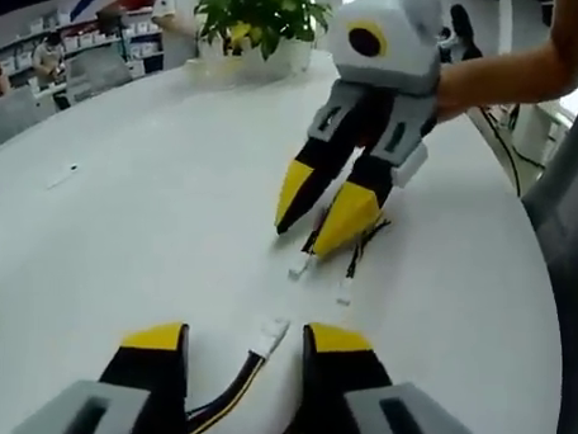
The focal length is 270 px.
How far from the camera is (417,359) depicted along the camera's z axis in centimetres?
12.6

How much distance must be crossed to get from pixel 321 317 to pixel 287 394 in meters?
0.051

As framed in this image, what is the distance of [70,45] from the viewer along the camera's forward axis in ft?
8.482

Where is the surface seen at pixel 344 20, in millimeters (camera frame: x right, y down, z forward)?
(42, -127, 140)

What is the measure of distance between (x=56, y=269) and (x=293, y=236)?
7.88 inches

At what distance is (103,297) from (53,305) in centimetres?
4.6

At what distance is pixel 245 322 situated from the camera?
14.6cm

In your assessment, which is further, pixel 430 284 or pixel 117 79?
pixel 117 79

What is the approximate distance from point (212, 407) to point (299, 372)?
4.8cm

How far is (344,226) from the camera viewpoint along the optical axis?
0.519 ft

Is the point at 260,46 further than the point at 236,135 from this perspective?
Yes

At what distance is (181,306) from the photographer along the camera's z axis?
0.150 m

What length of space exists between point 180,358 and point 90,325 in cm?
10.0

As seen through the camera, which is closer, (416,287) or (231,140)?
(416,287)

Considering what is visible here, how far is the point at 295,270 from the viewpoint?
0.173 metres

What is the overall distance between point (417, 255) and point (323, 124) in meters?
0.122

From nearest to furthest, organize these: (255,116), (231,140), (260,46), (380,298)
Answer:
(380,298) < (231,140) < (255,116) < (260,46)

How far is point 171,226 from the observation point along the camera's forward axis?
0.676ft

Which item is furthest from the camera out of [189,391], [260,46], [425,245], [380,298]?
[260,46]

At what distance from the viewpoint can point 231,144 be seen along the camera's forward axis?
331mm

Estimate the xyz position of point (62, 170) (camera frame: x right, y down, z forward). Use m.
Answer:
(-0.325, -0.063, 0.280)

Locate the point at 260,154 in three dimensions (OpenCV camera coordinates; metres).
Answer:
(-0.033, -0.074, 0.309)

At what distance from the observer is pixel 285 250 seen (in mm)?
192
